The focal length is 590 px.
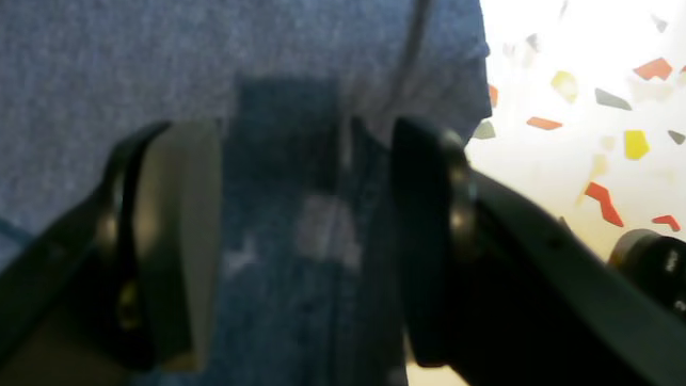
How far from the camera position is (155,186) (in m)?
0.09

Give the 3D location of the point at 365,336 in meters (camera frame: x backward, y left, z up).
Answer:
(-0.216, -0.008, -0.052)

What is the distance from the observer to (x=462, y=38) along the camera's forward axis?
9.02 inches

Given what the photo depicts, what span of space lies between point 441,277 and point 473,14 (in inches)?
6.58

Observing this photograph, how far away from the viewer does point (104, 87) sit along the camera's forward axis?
0.19 metres

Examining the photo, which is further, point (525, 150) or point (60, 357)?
point (525, 150)

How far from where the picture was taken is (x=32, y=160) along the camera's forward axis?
0.588 ft

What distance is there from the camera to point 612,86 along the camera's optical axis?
0.812ft

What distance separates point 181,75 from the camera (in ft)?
0.65

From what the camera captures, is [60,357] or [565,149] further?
[565,149]

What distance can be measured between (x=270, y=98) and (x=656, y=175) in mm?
162

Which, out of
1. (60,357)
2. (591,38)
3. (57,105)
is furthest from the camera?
(591,38)

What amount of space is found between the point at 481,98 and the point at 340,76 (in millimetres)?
57

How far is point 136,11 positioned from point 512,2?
14.7 centimetres

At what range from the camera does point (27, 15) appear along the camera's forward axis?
18.4 centimetres

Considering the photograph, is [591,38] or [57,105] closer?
[57,105]

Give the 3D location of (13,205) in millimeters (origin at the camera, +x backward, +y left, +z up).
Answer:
(-180, 106, -4)

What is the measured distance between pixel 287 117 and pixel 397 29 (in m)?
0.06

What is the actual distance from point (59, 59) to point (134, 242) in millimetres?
132

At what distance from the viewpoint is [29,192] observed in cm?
18.0

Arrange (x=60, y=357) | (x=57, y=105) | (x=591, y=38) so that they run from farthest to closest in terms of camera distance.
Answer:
1. (x=591, y=38)
2. (x=57, y=105)
3. (x=60, y=357)

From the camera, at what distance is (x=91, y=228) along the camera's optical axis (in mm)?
81

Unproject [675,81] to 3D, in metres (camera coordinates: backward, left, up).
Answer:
(-0.255, -0.139, 0.047)
